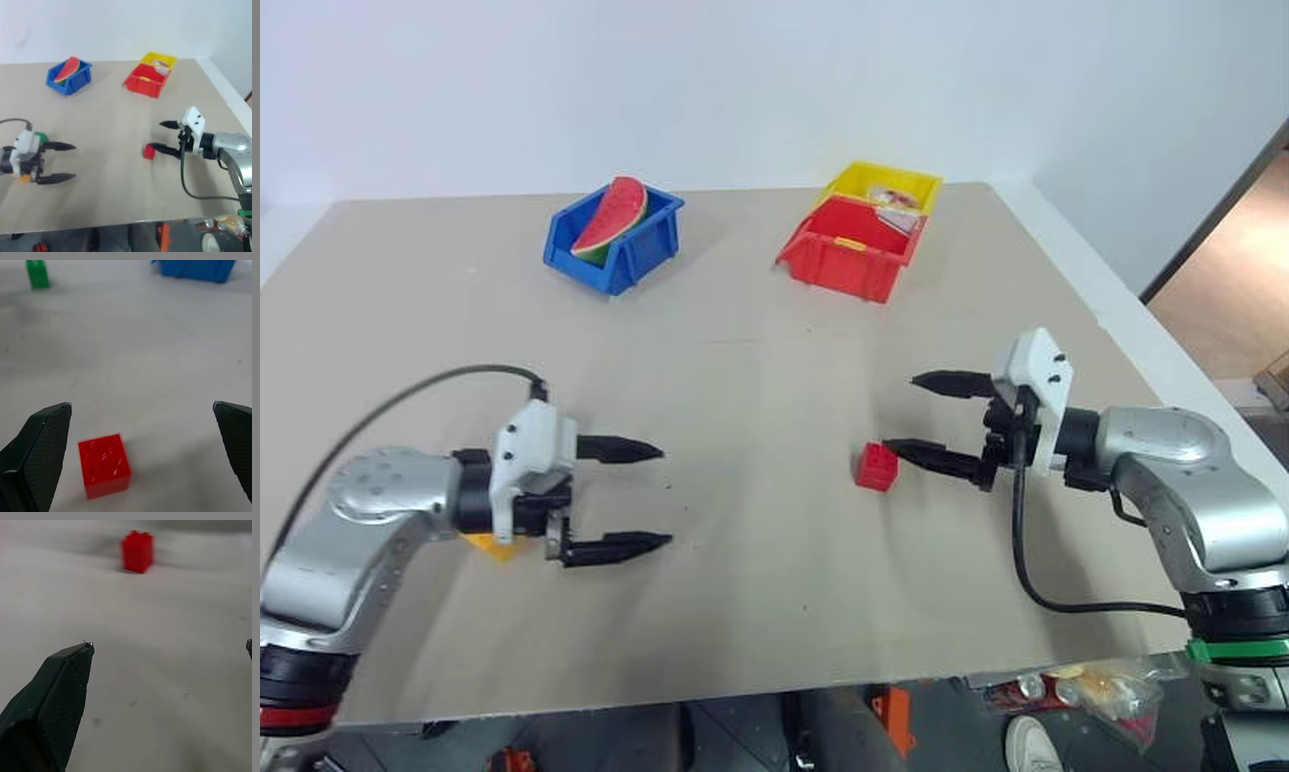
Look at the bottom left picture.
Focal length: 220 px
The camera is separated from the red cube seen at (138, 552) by 26.6cm.
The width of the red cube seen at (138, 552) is 4.3cm.
